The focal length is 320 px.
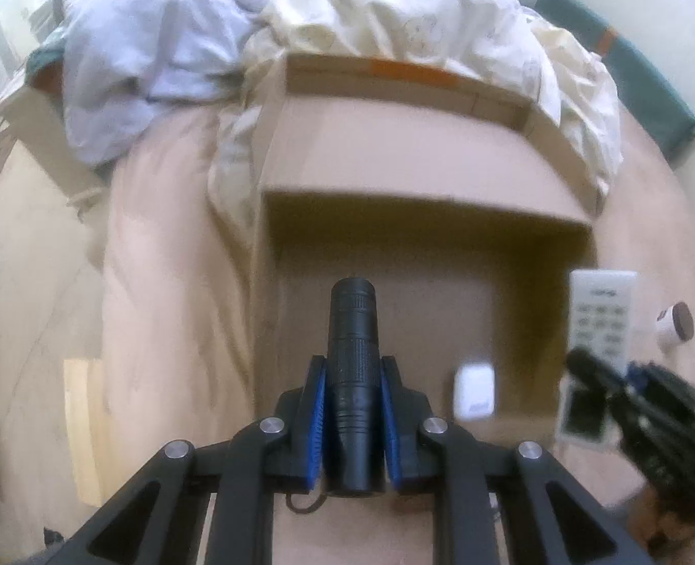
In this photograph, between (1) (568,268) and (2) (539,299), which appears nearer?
(1) (568,268)

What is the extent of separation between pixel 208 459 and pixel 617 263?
1.809 feet

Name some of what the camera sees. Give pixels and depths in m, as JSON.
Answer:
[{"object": "black torch", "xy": [354, 369], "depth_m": 0.104}]

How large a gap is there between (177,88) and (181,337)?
361 mm

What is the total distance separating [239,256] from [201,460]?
0.844 ft

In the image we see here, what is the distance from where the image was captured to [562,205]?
0.736ft

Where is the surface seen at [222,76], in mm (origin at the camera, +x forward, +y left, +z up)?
(374, 189, 308)

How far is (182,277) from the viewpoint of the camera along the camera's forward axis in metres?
0.290

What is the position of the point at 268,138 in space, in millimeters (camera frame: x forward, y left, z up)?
(215, 60, 108)

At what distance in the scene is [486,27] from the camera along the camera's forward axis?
275 millimetres

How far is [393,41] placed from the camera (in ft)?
0.936

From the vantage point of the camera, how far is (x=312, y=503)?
0.756 feet

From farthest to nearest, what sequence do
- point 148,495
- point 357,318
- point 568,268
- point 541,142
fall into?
point 541,142, point 568,268, point 357,318, point 148,495

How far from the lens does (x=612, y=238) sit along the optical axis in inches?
14.85

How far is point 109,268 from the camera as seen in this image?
11.22 inches

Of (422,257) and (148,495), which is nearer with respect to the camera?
(148,495)

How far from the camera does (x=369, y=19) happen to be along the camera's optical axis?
0.885 feet

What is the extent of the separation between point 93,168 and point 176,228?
18.2 cm
